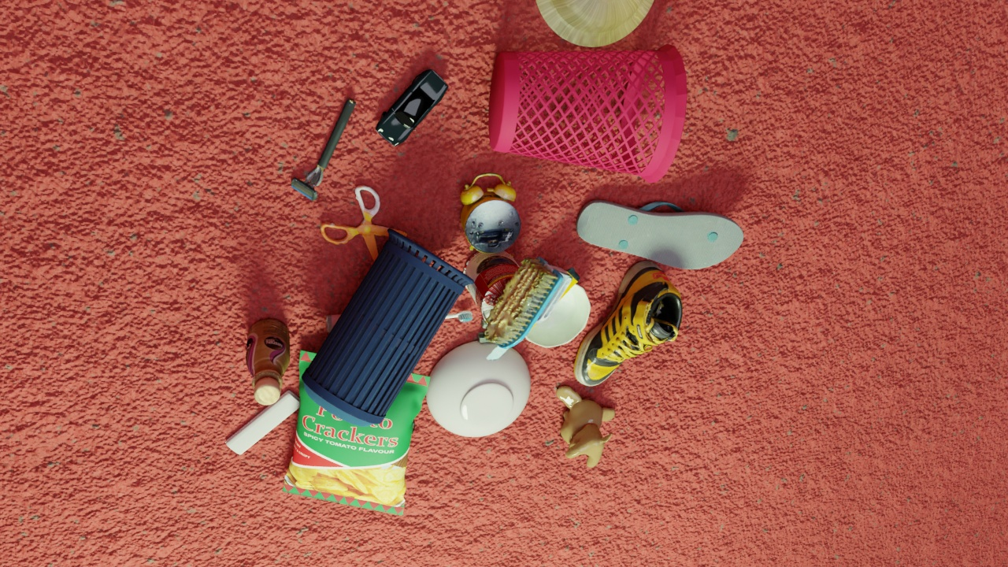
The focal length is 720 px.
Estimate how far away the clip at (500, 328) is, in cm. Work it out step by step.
Edge pixels: (480, 333), (525, 333)
Actual size across the line of sight ≈ 7.2 cm
Size in the image = 525 - 480 = 45 px
Distance = focal length * actual size / size in the image = 720 * 7.2 / 45 = 115.2 cm
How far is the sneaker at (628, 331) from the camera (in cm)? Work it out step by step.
Edge pixels: (659, 268), (584, 385)
Actual size across the line of sight ≈ 22.6 cm
Size in the image = sqrt((659 - 584)^2 + (385 - 268)^2) = 139 px
Distance = focal length * actual size / size in the image = 720 * 22.6 / 139 = 117.1 cm
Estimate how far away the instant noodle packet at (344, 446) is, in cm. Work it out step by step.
Edge pixels: (413, 374), (386, 512)
Actual size across the line of sight ≈ 21.7 cm
Size in the image = sqrt((413 - 386)^2 + (512 - 374)^2) = 141 px
Distance = focal length * actual size / size in the image = 720 * 21.7 / 141 = 110.8 cm
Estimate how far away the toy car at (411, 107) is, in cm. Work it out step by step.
Edge pixels: (438, 75), (383, 138)
Actual size across the line of sight ≈ 11.2 cm
Size in the image = sqrt((438 - 383)^2 + (138 - 75)^2) = 84 px
Distance = focal length * actual size / size in the image = 720 * 11.2 / 84 = 96.0 cm
